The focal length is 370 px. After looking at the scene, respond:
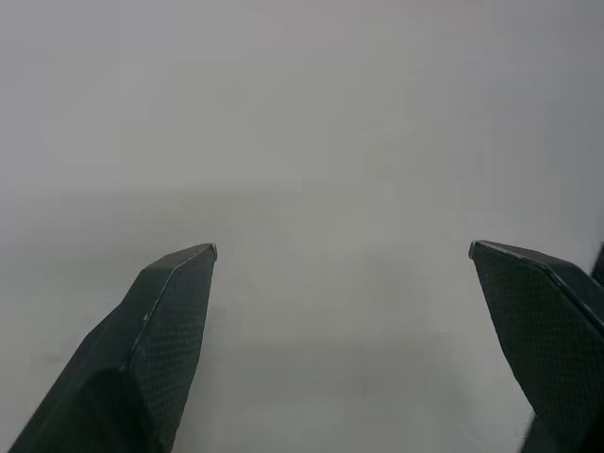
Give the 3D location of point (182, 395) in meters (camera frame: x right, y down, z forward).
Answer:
(-0.024, 0.033, 0.073)

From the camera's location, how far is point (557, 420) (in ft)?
0.219

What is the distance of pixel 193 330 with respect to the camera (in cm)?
8.1

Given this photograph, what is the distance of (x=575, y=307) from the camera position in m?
0.063

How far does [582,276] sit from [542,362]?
0.018 metres

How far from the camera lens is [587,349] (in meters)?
0.061

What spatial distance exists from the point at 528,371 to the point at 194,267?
7.3cm

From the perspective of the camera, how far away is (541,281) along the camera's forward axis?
7.1cm

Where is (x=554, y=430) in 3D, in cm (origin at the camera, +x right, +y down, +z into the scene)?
(4.6, 3.7, 6.7)

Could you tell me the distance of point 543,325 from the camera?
0.070m

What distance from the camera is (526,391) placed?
0.075 meters

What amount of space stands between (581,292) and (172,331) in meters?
0.074

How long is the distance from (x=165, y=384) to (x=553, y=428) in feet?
0.233

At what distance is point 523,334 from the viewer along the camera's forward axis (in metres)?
0.077

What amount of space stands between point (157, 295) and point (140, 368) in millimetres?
13

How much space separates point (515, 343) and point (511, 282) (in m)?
0.013

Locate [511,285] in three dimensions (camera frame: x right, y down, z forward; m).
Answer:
(0.046, 0.013, 0.082)

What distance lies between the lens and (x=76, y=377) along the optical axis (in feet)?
0.183
